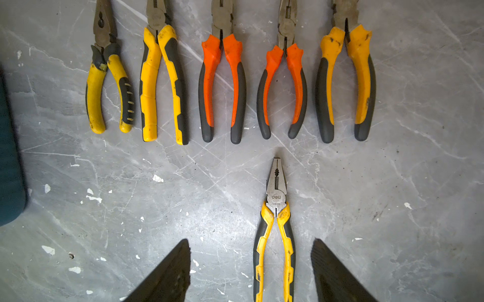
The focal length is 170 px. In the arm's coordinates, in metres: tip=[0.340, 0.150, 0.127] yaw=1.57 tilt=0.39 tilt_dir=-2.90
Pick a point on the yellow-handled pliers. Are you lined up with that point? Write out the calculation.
Yellow-handled pliers: pixel (276, 206)
Going straight down, the gripper lands at: (257, 186)
Error right in the picture ≈ 0.023 m
Error up in the picture ≈ -0.018 m
Picture right, in the arm's axes = (cos(yaw), sin(yaw)) = (cos(1.57), sin(1.57)) = (0.001, 1.000)
Picture up, in the arm's axes = (-sin(yaw), cos(yaw)) = (-1.000, 0.001)
Move = error right × picture right + error up × picture up = 0.023 × (0.001, 1.000) + (-0.018) × (-1.000, 0.001) = (0.018, 0.023) m
Goal = tip + move = (0.340, 0.150) + (0.018, 0.023) = (0.358, 0.173) m
Length of the move = √(0.018² + 0.023²) = 0.029 m
Lined up (within 0.02 m)? 0.029 ≥ 0.02, so no
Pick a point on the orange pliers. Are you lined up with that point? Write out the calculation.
Orange pliers: pixel (286, 46)
Going straight down, the gripper lands at: (257, 186)
Error right in the picture ≈ 0.030 m
Error up in the picture ≈ 0.147 m
Picture right, in the arm's axes = (cos(yaw), sin(yaw)) = (cos(1.57), sin(1.57)) = (0.001, 1.000)
Picture up, in the arm's axes = (-sin(yaw), cos(yaw)) = (-1.000, 0.001)
Move = error right × picture right + error up × picture up = 0.030 × (0.001, 1.000) + 0.147 × (-1.000, 0.001) = (-0.147, 0.030) m
Goal = tip + move = (0.340, 0.150) + (-0.147, 0.030) = (0.193, 0.180) m
Length of the move = √((-0.147)² + 0.030²) = 0.150 m
Lined up (within 0.02 m)? 0.150 ≥ 0.02, so no
